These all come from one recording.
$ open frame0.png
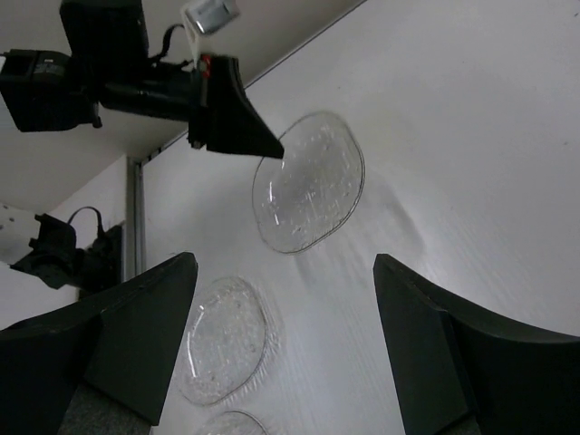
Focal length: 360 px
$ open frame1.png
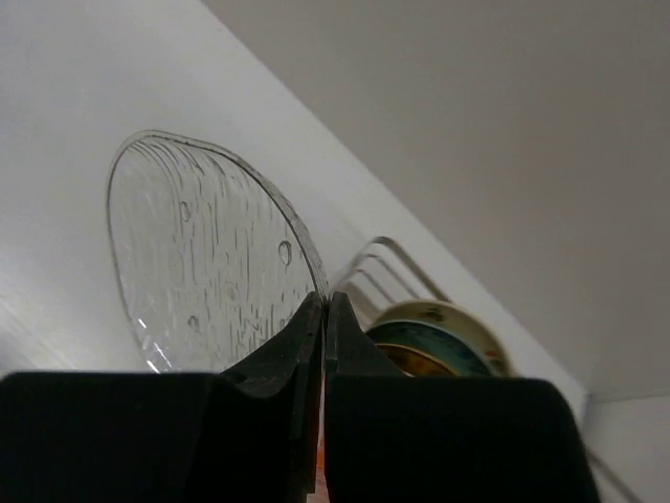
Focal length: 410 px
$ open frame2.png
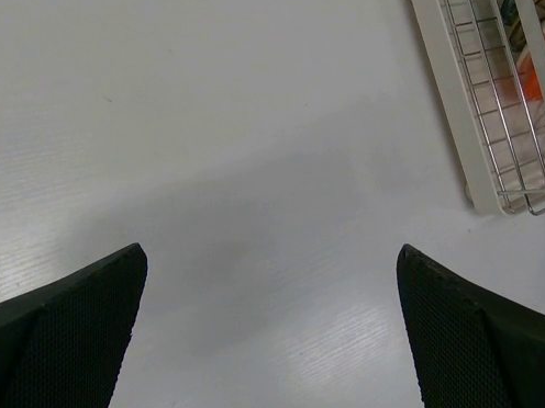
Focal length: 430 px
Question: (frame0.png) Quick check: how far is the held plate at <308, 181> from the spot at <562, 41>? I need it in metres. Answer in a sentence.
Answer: The spot at <562, 41> lies at a distance from the held plate at <308, 181> of about 0.338 metres.

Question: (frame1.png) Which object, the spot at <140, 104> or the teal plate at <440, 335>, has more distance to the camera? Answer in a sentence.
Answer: Of the spot at <140, 104> and the teal plate at <440, 335>, the one sitting further away is the spot at <140, 104>.

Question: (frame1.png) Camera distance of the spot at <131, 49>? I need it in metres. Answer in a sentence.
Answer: The camera sees the spot at <131, 49> at a depth of 0.540 metres.

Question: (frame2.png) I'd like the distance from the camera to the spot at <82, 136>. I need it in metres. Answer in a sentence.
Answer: From the lens, the spot at <82, 136> is about 0.322 metres away.

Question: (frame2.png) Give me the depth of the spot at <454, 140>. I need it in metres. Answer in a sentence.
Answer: The depth of the spot at <454, 140> is 0.460 metres.

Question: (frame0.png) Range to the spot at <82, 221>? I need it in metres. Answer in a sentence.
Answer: The estimated depth of the spot at <82, 221> from the camera is 0.751 metres.

